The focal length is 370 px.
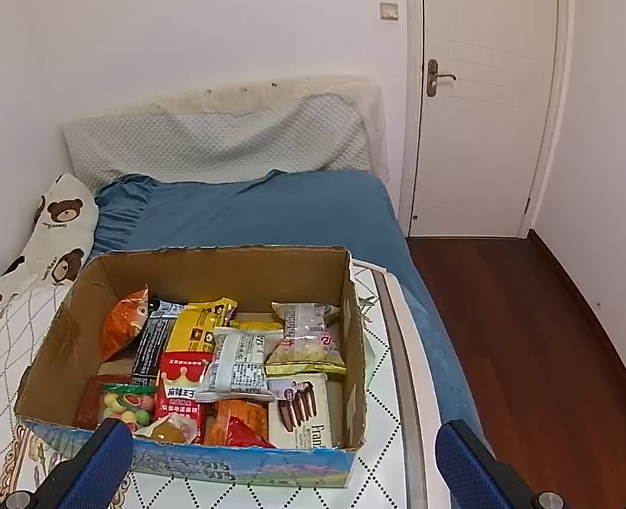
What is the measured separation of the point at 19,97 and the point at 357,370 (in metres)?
1.686

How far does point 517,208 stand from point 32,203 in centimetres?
245.5

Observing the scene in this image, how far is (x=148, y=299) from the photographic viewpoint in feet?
1.429

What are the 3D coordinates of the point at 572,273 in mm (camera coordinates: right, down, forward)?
(1396, 39, 1627)

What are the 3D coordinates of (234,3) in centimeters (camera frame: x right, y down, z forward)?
(-29.2, -106.7, 125.6)

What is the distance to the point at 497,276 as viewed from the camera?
69.27 inches

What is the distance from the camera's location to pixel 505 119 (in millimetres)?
1604

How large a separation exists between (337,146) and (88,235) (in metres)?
1.096

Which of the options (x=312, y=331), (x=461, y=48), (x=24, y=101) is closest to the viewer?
(x=312, y=331)

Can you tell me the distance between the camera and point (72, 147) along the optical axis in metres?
1.453

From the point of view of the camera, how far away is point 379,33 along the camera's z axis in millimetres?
1375

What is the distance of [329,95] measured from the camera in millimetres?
1469

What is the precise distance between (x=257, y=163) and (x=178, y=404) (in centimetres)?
137.3

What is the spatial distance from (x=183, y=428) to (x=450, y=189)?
1.826 m

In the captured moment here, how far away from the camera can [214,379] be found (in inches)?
13.29

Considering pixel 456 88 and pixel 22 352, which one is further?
pixel 456 88

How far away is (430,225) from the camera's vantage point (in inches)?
77.92

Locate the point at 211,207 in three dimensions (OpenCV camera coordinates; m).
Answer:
(-0.394, -0.191, 1.409)

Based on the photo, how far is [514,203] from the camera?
1.900m

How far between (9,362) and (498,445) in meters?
1.385

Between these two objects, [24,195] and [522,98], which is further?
[522,98]

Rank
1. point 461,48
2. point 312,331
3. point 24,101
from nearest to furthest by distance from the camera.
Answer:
point 312,331 → point 24,101 → point 461,48
